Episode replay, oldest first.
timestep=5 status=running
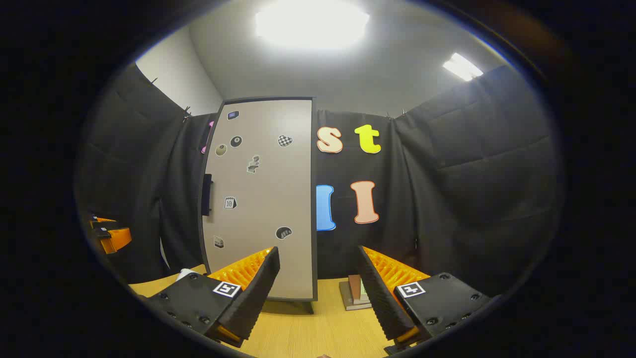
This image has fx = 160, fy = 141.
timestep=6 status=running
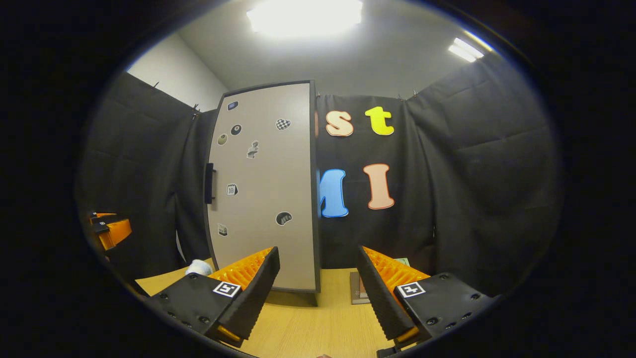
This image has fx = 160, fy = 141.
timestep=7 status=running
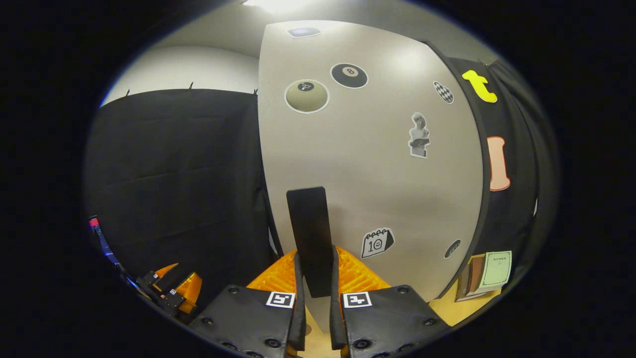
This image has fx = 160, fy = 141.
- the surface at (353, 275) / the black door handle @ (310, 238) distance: 47 mm.
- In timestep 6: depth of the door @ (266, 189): 435 mm.
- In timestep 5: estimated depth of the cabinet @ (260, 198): 442 mm.
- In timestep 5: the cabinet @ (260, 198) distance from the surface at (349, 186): 658 mm.
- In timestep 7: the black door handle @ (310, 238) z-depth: 117 mm.
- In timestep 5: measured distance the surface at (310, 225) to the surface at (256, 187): 203 mm.
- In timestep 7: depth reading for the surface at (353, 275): 89 mm.
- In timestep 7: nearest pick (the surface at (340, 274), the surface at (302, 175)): The surface at (340, 274).
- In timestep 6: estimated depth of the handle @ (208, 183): 415 mm.
